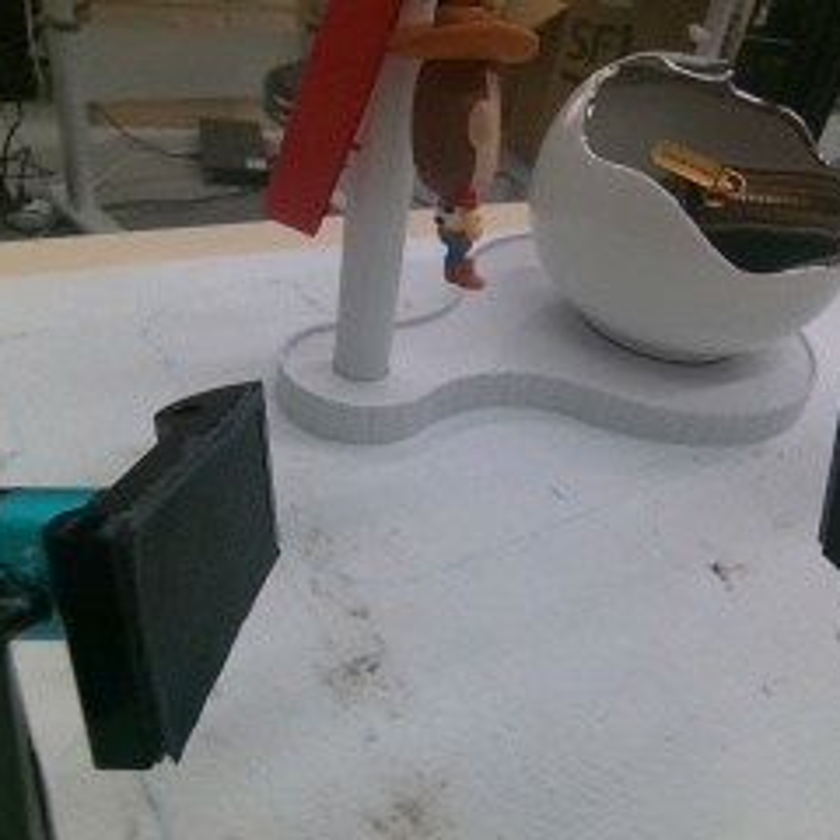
Grasp planning: width of the white bowl at (691, 299)?
Answer: My estimate is 4.8 inches.
What's the z-distance of the white bowl at (691, 299) from the camera?
Answer: I'd estimate 11.0 inches.
